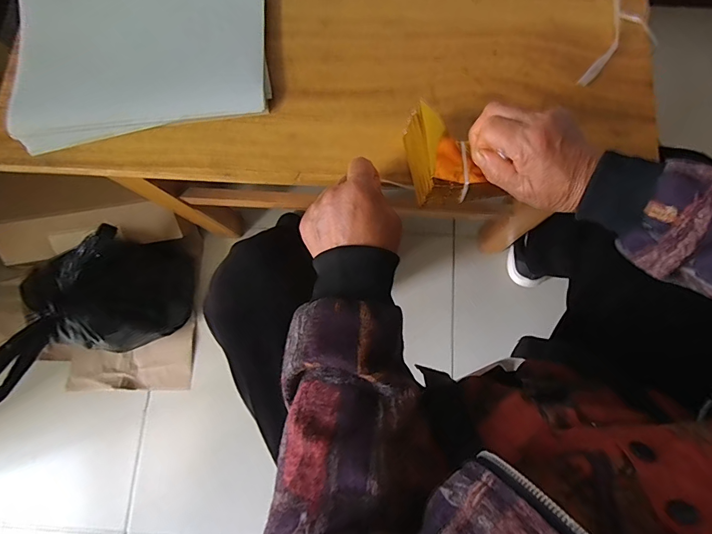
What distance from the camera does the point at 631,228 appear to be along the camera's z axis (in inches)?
11.56

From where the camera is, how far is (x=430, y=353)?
95.1cm

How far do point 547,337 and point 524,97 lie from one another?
0.271m

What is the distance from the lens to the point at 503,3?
0.402 metres

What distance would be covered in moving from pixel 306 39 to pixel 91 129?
0.237 meters

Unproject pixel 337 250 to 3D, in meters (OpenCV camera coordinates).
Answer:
(-0.014, -0.014, 0.321)

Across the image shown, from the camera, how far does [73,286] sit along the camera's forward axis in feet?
2.317

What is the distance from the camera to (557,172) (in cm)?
29.7

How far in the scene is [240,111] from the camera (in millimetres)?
411

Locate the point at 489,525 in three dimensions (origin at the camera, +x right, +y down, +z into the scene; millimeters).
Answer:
(61, 117, 187)

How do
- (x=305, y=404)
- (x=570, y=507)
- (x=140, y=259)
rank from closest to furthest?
1. (x=570, y=507)
2. (x=305, y=404)
3. (x=140, y=259)

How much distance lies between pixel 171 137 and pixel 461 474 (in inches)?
15.46

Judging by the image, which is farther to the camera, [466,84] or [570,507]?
[466,84]

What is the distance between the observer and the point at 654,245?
28.1 centimetres

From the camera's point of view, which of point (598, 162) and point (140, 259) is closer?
point (598, 162)

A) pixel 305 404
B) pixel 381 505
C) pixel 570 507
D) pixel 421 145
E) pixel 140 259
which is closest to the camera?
pixel 570 507

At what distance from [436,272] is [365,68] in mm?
618

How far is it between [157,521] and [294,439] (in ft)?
2.274

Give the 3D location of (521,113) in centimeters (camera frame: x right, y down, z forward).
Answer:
(13.2, -12.2, 30.5)

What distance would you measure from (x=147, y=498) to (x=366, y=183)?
777 millimetres

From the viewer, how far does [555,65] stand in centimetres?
38.7

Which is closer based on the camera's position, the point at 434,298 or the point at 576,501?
the point at 576,501

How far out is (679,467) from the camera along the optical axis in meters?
0.202
